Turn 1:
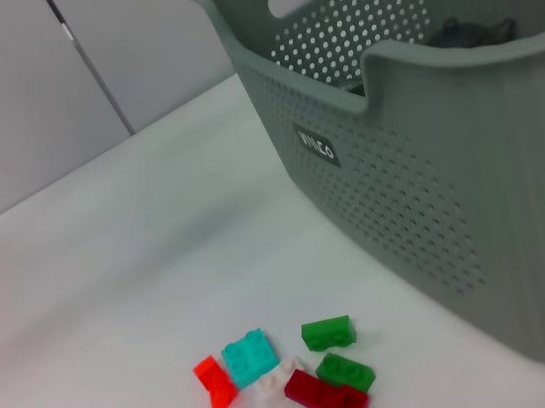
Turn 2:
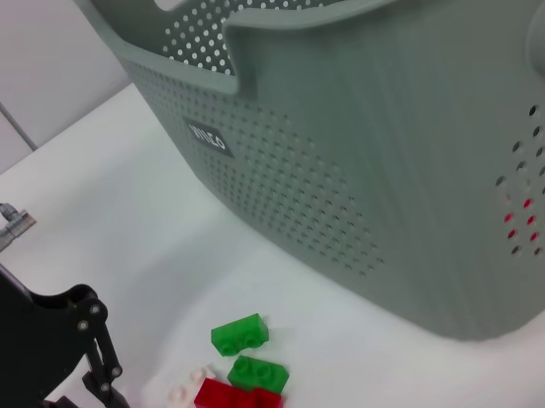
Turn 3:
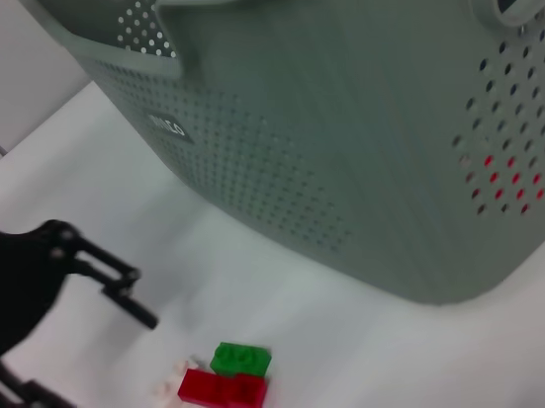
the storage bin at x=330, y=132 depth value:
22.1 cm.
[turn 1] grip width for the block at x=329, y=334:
1.8 cm.
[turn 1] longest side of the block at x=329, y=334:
3.3 cm.
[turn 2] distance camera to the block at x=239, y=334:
35.9 cm.
